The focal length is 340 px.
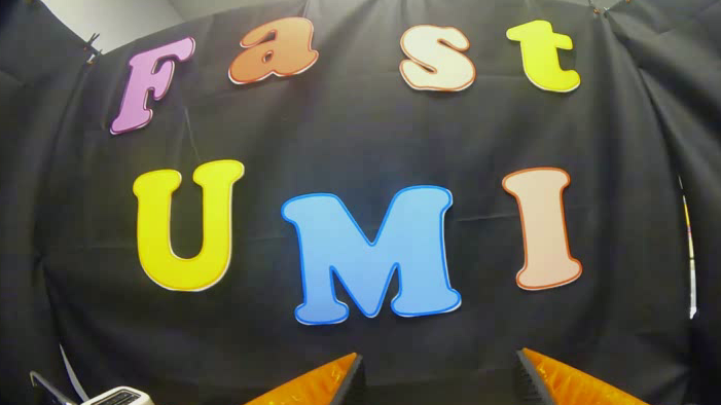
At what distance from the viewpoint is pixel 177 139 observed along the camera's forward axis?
2.160 feet

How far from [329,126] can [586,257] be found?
2.068 ft

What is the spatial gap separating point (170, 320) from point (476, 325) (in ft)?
2.192

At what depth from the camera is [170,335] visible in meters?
0.600

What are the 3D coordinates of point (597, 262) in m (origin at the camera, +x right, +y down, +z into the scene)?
(0.509, 0.147, 0.568)

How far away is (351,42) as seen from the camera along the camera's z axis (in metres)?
0.682

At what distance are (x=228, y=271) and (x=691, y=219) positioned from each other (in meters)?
1.014

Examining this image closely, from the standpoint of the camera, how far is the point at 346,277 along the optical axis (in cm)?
60.9

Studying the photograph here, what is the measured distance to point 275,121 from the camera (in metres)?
0.654

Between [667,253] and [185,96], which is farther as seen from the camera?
[185,96]

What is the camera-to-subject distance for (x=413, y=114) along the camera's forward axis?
0.646m

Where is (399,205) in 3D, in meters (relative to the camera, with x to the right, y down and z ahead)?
(0.074, 0.005, 0.622)

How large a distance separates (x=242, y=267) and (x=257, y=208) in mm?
137

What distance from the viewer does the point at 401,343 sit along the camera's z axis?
585 mm

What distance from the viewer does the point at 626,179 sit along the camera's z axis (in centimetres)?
56.2

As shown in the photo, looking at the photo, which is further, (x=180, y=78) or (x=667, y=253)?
(x=180, y=78)

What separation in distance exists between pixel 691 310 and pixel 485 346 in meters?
0.533

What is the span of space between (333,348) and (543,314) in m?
0.442

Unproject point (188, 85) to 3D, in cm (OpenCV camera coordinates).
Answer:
(-43.6, -32.1, 68.0)

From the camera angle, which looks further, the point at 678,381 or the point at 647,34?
the point at 647,34

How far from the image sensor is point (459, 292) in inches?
23.29
